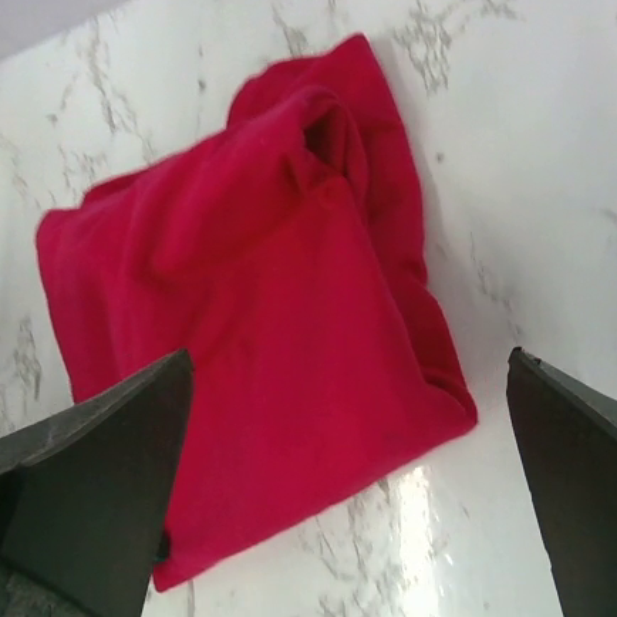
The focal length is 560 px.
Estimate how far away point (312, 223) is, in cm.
25.3
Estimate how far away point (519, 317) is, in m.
0.238
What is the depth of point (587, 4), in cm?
24.8
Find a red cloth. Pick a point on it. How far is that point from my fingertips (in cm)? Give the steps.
Where the fingertips would meet: pixel (348, 367), depth ≈ 14.9 cm
Red cloth: pixel (262, 252), depth ≈ 26.3 cm
Ahead = object depth − fingertip depth = 26.3 − 14.9 = 11.4 cm
Right of the fingertips ≈ -4.2 cm
Down from the fingertips ≈ -3.9 cm
Distance = √(ahead² + right² + down²) = √(11.4² + (-4.2)² + (-3.9)²) = 12.8 cm
